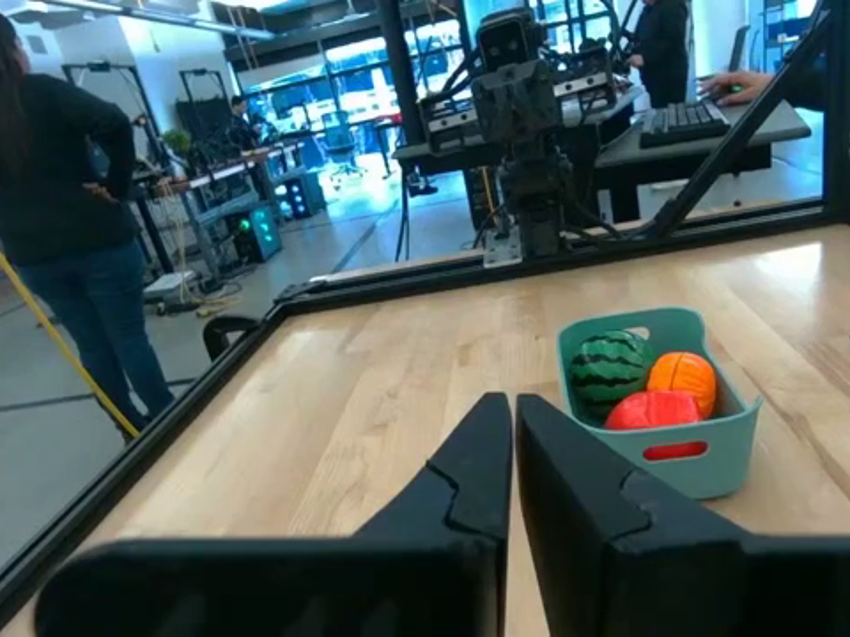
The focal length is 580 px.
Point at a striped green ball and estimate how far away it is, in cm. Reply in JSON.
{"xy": [610, 365], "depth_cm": 38.0}
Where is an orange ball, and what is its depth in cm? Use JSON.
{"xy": [680, 372], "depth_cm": 35.4}
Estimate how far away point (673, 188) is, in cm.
109.0
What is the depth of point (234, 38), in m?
4.725
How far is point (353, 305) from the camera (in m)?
0.783
